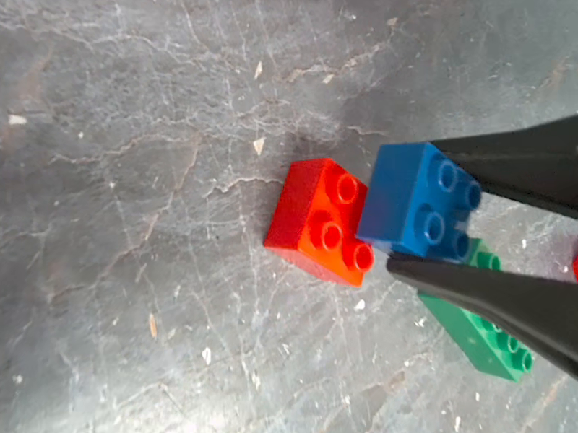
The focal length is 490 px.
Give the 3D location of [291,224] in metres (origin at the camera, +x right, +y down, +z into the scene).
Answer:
(0.000, 0.002, 0.162)

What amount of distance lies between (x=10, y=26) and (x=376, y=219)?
0.12 m

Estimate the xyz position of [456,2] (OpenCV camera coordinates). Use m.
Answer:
(0.080, -0.098, 0.243)

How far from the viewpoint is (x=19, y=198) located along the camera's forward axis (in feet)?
0.39

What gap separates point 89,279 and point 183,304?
0.03m

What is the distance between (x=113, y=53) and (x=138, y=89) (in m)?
0.01

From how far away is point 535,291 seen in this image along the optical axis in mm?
141

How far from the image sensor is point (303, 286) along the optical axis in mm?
180

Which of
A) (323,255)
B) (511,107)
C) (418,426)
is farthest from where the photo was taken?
(511,107)

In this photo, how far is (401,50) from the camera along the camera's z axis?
21.6cm

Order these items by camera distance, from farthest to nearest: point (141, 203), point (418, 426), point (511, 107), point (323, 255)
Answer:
point (511, 107)
point (418, 426)
point (323, 255)
point (141, 203)

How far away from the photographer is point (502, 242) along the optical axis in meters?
0.27

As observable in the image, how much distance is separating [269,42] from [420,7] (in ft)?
0.30

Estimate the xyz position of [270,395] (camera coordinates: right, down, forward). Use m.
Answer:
(-0.007, 0.058, 0.171)

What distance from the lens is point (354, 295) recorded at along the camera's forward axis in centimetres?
19.8

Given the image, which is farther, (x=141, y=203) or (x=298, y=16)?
(x=298, y=16)

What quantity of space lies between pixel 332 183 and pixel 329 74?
0.163 feet

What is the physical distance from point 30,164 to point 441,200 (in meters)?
0.12

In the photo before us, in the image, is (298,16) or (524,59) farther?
(524,59)

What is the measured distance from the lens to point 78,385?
0.13m

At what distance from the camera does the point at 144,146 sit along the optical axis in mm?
140

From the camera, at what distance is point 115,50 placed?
0.13 metres

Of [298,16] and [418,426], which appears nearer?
[298,16]
